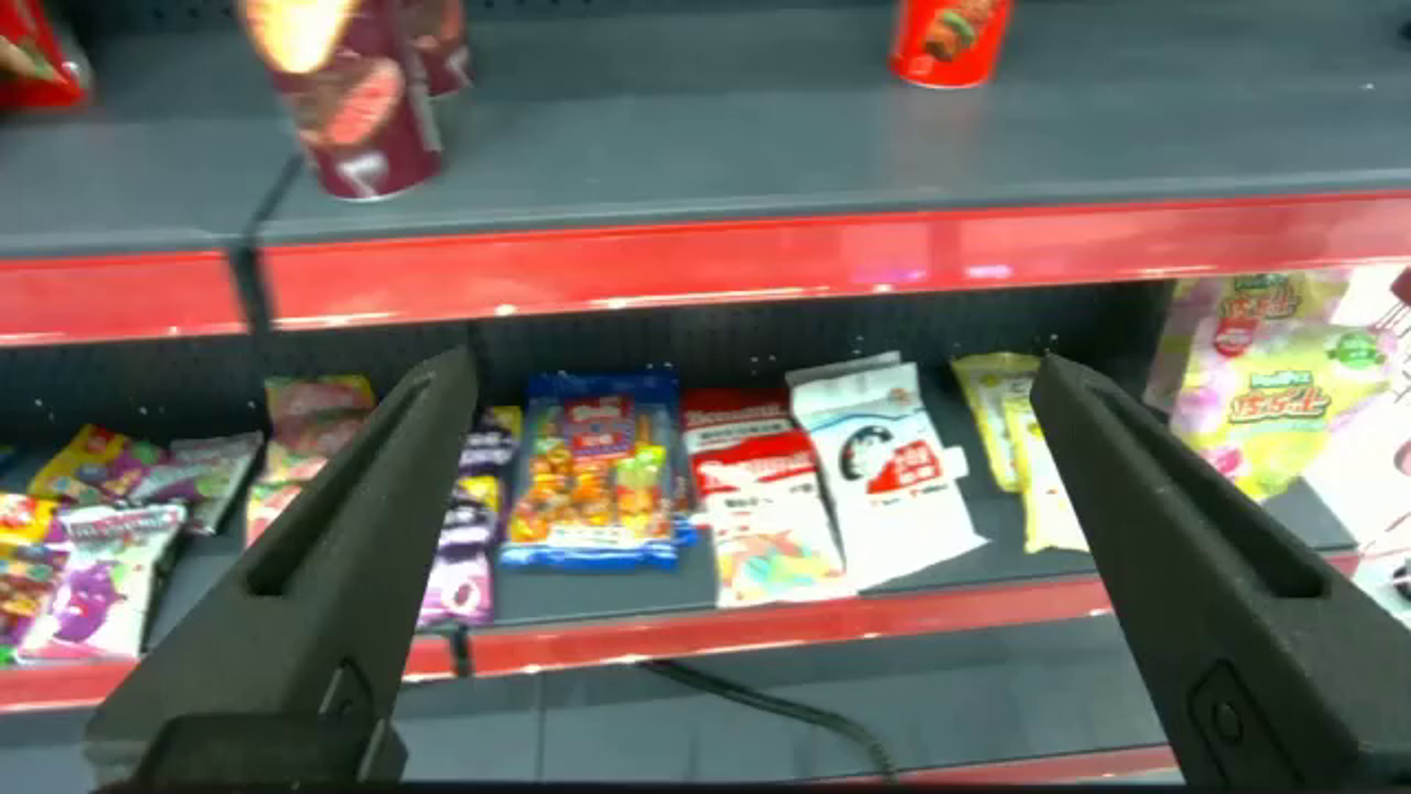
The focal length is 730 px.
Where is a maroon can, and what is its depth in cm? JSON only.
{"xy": [331, 43], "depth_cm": 32.6}
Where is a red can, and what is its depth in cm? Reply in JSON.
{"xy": [966, 43], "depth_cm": 45.2}
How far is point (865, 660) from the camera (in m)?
1.048
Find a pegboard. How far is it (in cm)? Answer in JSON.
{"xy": [164, 389], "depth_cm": 80.1}
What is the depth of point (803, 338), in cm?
82.7
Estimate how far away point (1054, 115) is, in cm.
44.2
